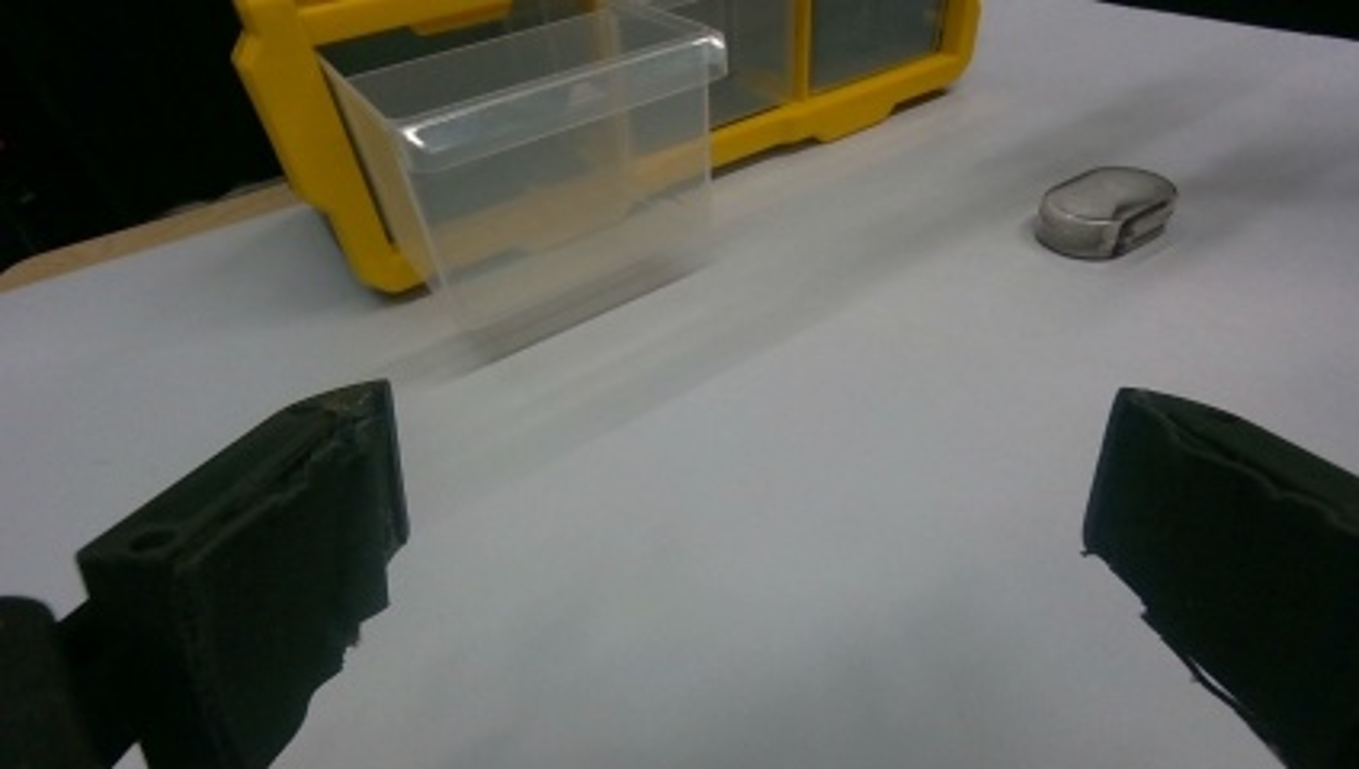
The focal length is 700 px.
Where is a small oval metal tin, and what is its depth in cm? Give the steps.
Position in the image: (1107, 209)
Endpoints: (1040, 213), (1171, 213)
Apparent size = 1171 - 1040 = 131 px
Real size ≈ 5.8 cm
Depth = focal length * real size / apparent size = 700 * 5.8 / 131 = 31.0 cm
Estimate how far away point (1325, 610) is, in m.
0.063
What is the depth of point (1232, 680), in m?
0.073
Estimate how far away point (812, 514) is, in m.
0.213
